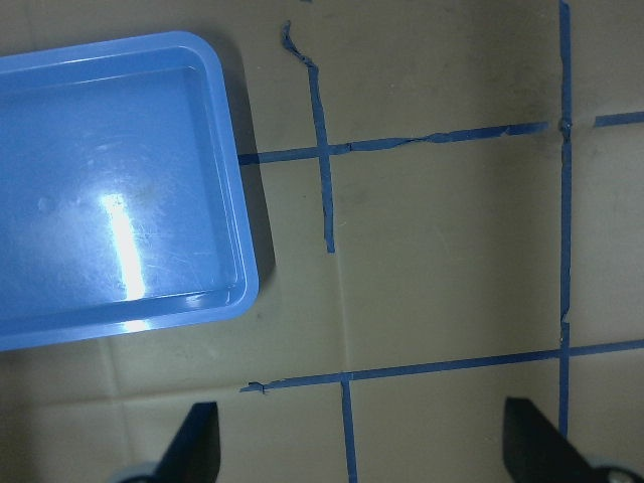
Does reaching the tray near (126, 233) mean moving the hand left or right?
My answer: left.
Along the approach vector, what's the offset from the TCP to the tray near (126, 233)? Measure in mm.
312 millimeters along the approach axis.
